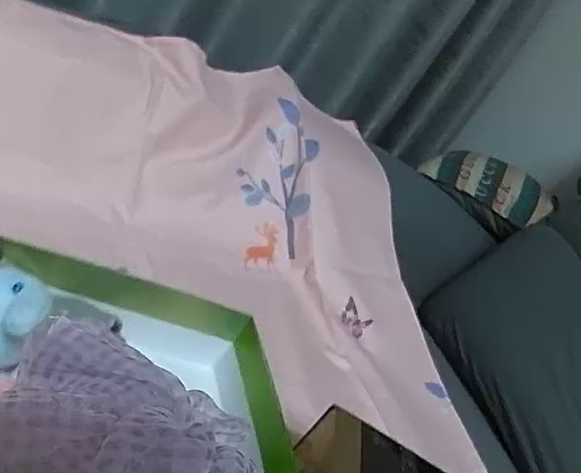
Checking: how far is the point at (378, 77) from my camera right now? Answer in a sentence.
That's 135.9 centimetres.

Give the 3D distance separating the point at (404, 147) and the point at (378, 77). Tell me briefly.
~23.4 centimetres

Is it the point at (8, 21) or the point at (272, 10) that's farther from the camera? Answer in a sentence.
The point at (272, 10), it's more distant.

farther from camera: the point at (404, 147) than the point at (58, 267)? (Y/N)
Y.

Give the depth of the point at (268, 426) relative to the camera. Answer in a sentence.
I'd estimate 37.1 centimetres.

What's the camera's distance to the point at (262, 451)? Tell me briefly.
36.5 centimetres.

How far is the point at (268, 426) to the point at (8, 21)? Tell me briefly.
Looks like 52.0 centimetres.

